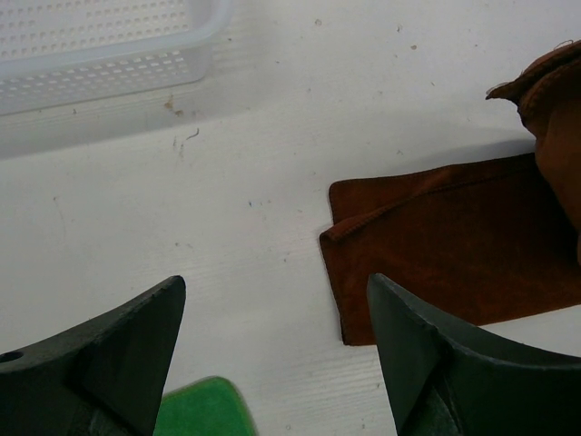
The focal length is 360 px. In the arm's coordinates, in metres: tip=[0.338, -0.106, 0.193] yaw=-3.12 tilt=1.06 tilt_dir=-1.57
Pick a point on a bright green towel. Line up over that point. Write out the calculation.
Bright green towel: at (195, 413)
Going straight down, the gripper lands at: (278, 290)
Gap right in the picture ≈ -0.069 m
Gap up in the picture ≈ -0.104 m
Picture right, in the arm's axes = (cos(yaw), sin(yaw)) = (cos(-3.12), sin(-3.12)) = (-1.000, -0.022)
Picture up, in the arm's axes = (-sin(yaw), cos(yaw)) = (0.022, -1.000)
Move = gap right × picture right + gap up × picture up = -0.069 × (-1.000, -0.022) + (-0.104) × (0.022, -1.000) = (0.067, 0.106) m
New position = tip + move = (0.338, -0.106) + (0.067, 0.106) = (0.405, 0.000) m
Distance to move = √(0.067² + 0.106²) = 0.125 m
Lined up before the move (within 0.02 m)? 0.125 ≥ 0.02, so no
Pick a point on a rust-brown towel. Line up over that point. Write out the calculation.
Rust-brown towel: at (454, 236)
Going straight down, the gripper lands at: (278, 290)
Gap right in the picture ≈ 0.168 m
Gap up in the picture ≈ 0.050 m
Picture right, in the arm's axes = (cos(yaw), sin(yaw)) = (cos(-3.12), sin(-3.12)) = (-1.000, -0.022)
Picture up, in the arm's axes = (-sin(yaw), cos(yaw)) = (0.022, -1.000)
Move = gap right × picture right + gap up × picture up = 0.168 × (-1.000, -0.022) + 0.050 × (0.022, -1.000) = (-0.167, -0.054) m
New position = tip + move = (0.338, -0.106) + (-0.167, -0.054) = (0.171, -0.160) m
Distance to move = √((-0.167)² + (-0.054)²) = 0.176 m
Lined up before the move (within 0.02 m)? 0.176 ≥ 0.02, so no
